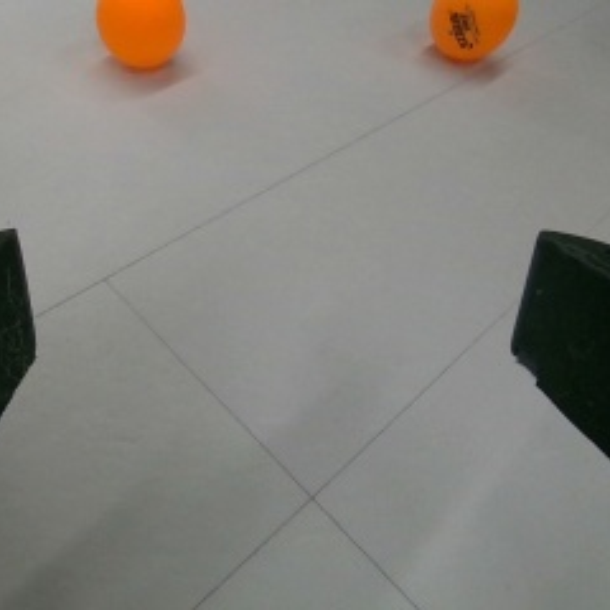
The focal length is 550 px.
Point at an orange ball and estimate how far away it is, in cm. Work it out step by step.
Position in the image: (138, 44)
Opposite edges: (100, 34), (181, 34)
Apparent size = 181 - 100 = 81 px
Physical size ≈ 3.5 cm
Depth = focal length · physical size / apparent size = 550 · 3.5 / 81 = 23.8 cm
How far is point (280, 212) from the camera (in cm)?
19.9
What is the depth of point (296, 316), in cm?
16.9
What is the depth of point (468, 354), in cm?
16.4
